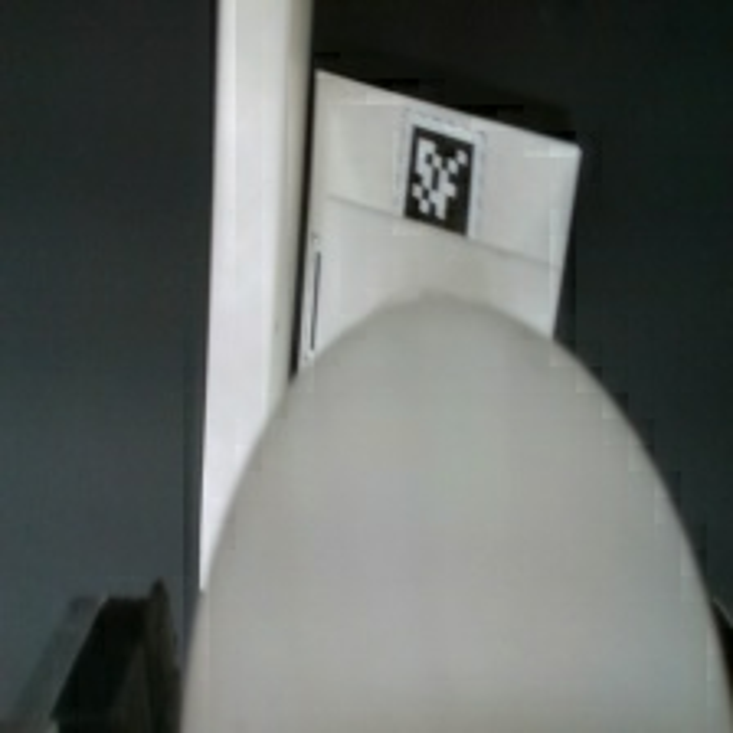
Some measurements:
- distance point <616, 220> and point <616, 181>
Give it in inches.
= 0.3
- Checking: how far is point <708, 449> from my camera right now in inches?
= 7.3
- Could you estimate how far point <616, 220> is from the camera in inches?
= 6.9
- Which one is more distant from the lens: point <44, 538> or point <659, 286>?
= point <44, 538>
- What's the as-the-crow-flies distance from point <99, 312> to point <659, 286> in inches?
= 8.1
